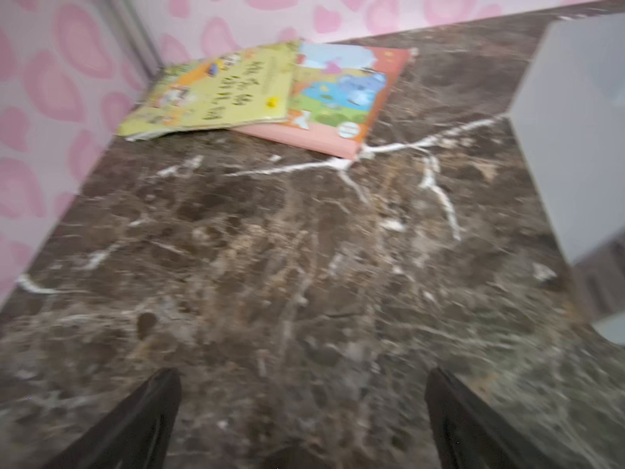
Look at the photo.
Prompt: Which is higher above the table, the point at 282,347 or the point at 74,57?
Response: The point at 74,57 is higher.

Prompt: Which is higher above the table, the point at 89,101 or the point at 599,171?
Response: It's the point at 599,171.

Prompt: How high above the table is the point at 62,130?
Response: It's 0.6 in up.

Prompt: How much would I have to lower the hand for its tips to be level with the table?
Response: The drop is 1.8 in.

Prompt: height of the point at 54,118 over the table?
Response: Its height is 1.1 in.

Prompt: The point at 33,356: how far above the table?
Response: It's 0.0 in up.

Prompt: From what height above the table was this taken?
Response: It's 5.9 in up.

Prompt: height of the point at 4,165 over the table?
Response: Its height is 1.3 in.

